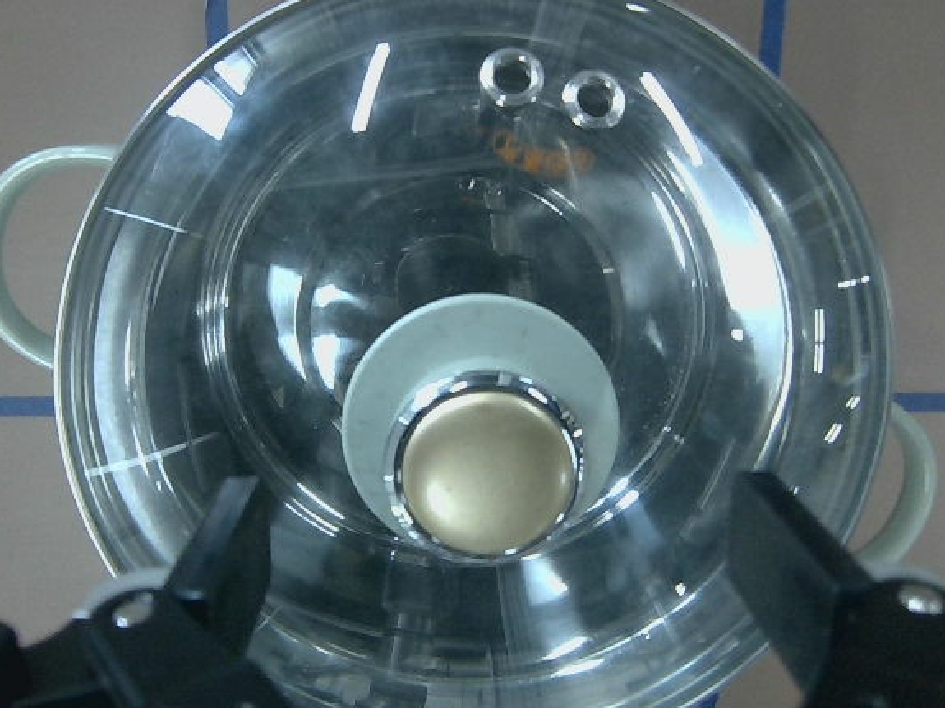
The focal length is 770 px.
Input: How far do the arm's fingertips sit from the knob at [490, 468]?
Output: 0.6 centimetres
